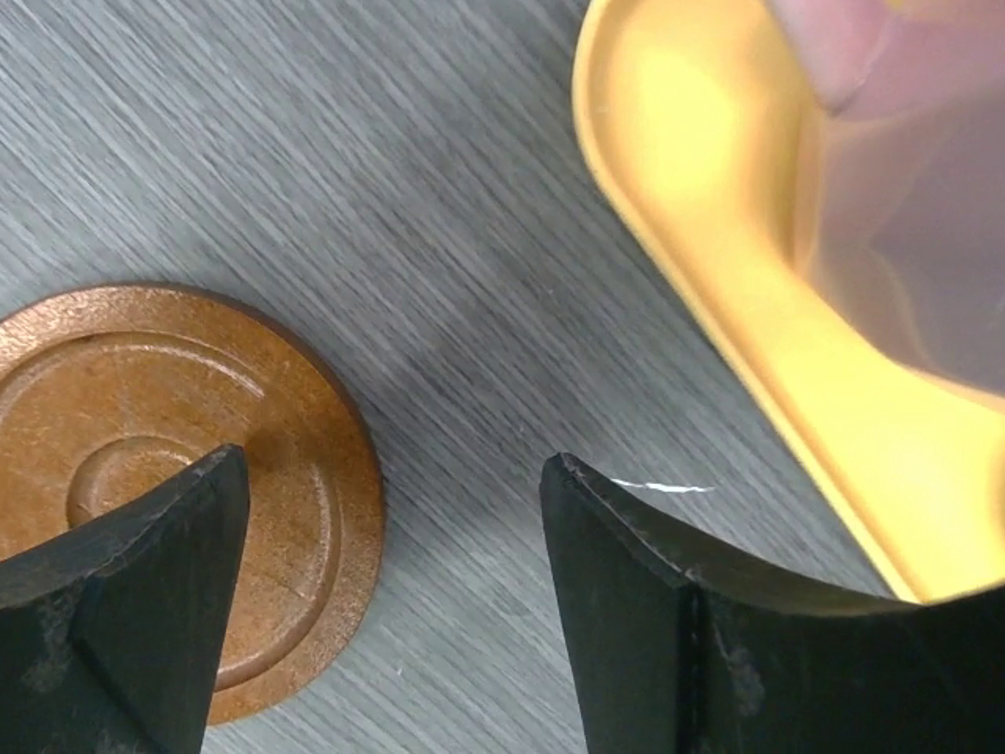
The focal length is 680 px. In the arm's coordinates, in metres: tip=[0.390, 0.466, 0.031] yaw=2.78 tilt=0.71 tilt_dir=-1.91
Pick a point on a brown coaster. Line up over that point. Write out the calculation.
Brown coaster: pixel (129, 376)
Going straight down, the gripper lands at: (394, 453)
Offset right in the picture ≈ -0.059 m
Offset up in the picture ≈ 0.019 m
Picture right, in the arm's axes = (cos(yaw), sin(yaw)) = (cos(2.78), sin(2.78)) = (-0.935, 0.354)
Picture up, in the arm's axes = (-sin(yaw), cos(yaw)) = (-0.354, -0.935)
Move = offset right * picture right + offset up * picture up = -0.059 * (-0.935, 0.354) + 0.019 * (-0.354, -0.935) = (0.048, -0.039) m
New position = tip + move = (0.390, 0.466) + (0.048, -0.039) = (0.438, 0.427) m
Length of the move = sqrt(0.048^2 + (-0.039)^2) = 0.062 m
Lined up already (within 0.02 m)? 0.062 >= 0.02, so no
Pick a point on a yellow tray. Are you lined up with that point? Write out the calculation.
Yellow tray: pixel (935, 472)
Going straight down, the gripper lands at: (394, 453)
Offset right in the picture ≈ 0.123 m
Offset up in the picture ≈ -0.001 m
Picture right, in the arm's axes = (cos(yaw), sin(yaw)) = (cos(2.78), sin(2.78)) = (-0.935, 0.354)
Picture up, in the arm's axes = (-sin(yaw), cos(yaw)) = (-0.354, -0.935)
Move = offset right * picture right + offset up * picture up = 0.123 * (-0.935, 0.354) + (-0.001) * (-0.354, -0.935) = (-0.115, 0.044) m
New position = tip + move = (0.390, 0.466) + (-0.115, 0.044) = (0.275, 0.510) m
Length of the move = sqrt((-0.115)^2 + 0.044^2) = 0.123 m
Lined up (within 0.02 m)? 0.123 >= 0.02, so no
